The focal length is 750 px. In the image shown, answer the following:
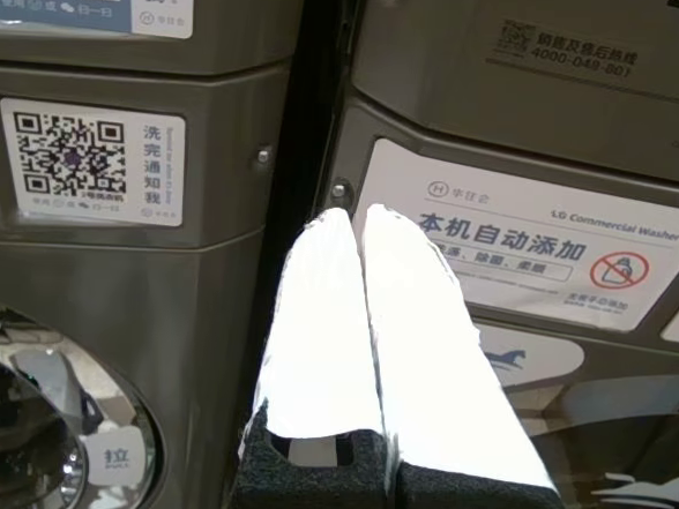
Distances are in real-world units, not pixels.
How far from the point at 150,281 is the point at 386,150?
200mm

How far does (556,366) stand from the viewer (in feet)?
1.757

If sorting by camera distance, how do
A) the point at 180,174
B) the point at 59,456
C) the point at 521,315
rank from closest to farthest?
the point at 180,174 → the point at 521,315 → the point at 59,456

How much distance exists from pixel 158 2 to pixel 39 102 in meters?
0.092

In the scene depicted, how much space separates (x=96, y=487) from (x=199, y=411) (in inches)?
6.44

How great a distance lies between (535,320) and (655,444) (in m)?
0.242

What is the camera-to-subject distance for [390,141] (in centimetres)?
41.5

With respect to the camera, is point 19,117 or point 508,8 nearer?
point 508,8

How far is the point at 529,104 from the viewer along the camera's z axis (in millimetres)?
381

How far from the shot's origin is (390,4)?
367mm

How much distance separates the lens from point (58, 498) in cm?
75.3

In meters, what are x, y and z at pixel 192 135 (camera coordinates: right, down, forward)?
(-0.085, -0.068, 0.424)

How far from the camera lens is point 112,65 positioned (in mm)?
383

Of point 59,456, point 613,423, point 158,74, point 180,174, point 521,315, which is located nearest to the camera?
point 158,74

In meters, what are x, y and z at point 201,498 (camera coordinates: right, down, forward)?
(-0.150, 0.263, 0.801)

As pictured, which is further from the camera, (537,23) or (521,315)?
(521,315)

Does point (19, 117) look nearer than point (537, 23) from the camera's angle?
No

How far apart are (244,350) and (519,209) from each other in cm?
28.6

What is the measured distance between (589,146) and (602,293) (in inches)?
4.73

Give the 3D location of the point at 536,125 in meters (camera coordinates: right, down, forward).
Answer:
(0.099, -0.066, 0.390)

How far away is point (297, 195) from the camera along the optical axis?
51.6 centimetres

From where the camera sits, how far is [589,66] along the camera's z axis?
36.4 centimetres

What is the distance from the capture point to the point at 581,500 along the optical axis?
2.359 ft
